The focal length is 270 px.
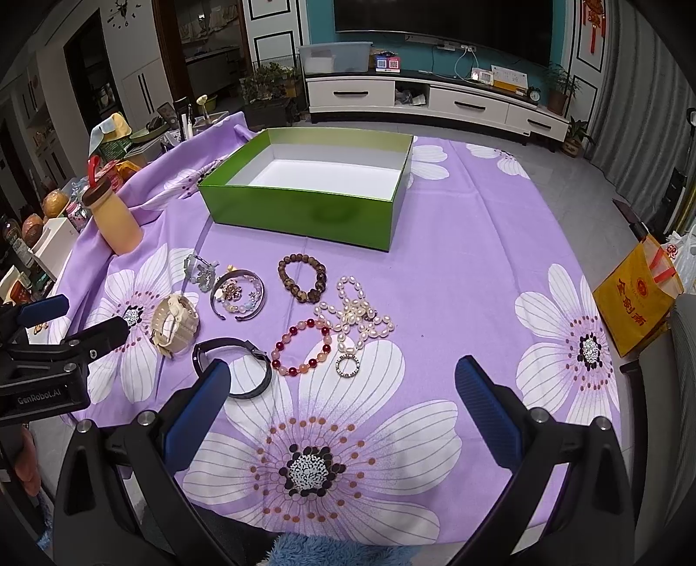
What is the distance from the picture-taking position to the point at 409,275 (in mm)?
297

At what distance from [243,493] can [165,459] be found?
177mm

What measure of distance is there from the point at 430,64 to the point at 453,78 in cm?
24.1

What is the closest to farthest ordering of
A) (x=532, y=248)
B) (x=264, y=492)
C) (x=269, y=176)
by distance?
(x=264, y=492), (x=532, y=248), (x=269, y=176)

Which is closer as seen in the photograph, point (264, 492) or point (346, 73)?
point (264, 492)

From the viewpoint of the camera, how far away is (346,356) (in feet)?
0.79

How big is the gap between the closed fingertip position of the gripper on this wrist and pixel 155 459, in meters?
0.10

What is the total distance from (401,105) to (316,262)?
1774mm

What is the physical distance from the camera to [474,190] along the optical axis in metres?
0.40

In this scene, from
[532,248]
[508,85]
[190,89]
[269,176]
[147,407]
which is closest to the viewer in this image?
[147,407]

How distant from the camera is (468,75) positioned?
1.40m

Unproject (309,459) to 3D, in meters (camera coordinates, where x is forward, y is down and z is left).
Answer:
(0.188, 0.147, 0.030)

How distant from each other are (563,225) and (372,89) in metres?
1.43

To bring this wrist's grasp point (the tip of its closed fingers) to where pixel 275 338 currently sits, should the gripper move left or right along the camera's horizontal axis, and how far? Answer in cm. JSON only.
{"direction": "left", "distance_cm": 7.1}

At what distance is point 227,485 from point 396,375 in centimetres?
18.8

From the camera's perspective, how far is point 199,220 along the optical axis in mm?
369

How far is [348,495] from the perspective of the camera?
167 millimetres

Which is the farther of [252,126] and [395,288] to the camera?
[252,126]

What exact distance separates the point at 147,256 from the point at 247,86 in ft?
6.12

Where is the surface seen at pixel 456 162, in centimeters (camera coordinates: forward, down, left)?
(45.7, -23.7, -22.1)

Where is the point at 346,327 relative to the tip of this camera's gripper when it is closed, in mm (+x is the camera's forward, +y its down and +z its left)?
(129, 7, -1)

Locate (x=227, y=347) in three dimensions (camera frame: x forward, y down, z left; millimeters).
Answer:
(254, 67, 121)

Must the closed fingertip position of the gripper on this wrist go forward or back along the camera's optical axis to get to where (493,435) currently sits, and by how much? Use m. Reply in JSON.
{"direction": "back", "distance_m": 0.060}

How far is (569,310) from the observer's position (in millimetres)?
251

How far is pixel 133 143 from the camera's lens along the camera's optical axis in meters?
0.47

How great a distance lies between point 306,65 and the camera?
1.34 meters

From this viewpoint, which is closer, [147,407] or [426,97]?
[147,407]
